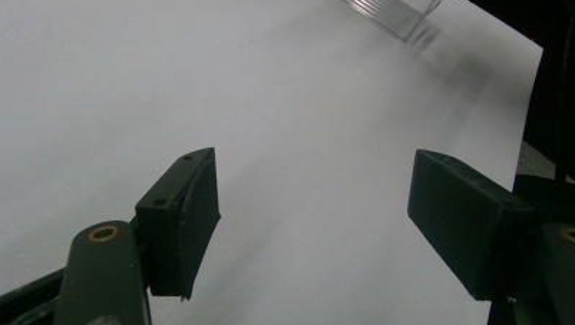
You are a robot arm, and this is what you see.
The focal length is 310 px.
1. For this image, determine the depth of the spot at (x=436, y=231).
approx. 3.7 inches
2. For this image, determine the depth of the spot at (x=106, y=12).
approx. 9.0 inches
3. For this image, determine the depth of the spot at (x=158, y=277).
approx. 2.8 inches
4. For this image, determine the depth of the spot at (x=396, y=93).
approx. 11.3 inches
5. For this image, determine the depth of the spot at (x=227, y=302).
approx. 5.8 inches
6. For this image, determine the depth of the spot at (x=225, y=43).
approx. 9.9 inches
